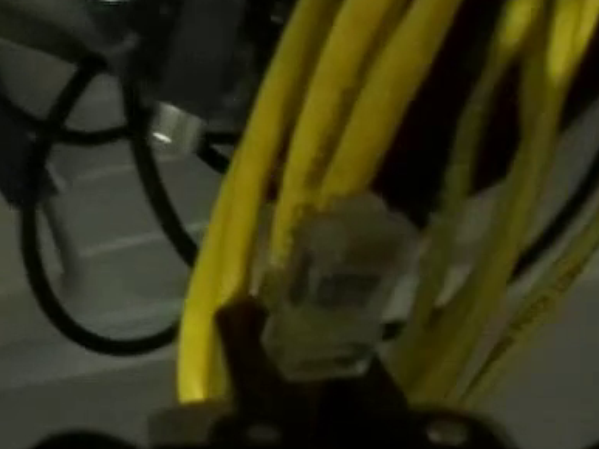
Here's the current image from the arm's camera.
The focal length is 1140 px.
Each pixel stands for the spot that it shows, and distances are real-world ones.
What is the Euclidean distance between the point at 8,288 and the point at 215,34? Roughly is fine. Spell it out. One hundred ninety millimetres
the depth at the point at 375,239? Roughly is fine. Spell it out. One hundred thirty-nine millimetres
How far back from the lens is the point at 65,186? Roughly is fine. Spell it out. Four hundred eight millimetres
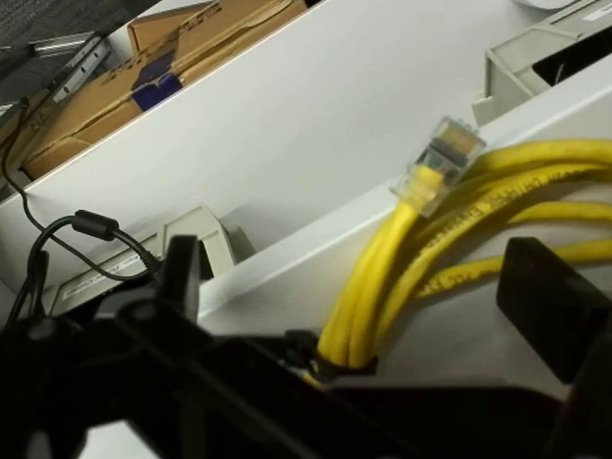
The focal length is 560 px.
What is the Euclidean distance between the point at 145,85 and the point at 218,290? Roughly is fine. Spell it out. Four hundred thirty millimetres
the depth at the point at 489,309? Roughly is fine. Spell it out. One hundred ninety-eight millimetres
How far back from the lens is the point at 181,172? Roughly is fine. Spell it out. Five hundred nineteen millimetres
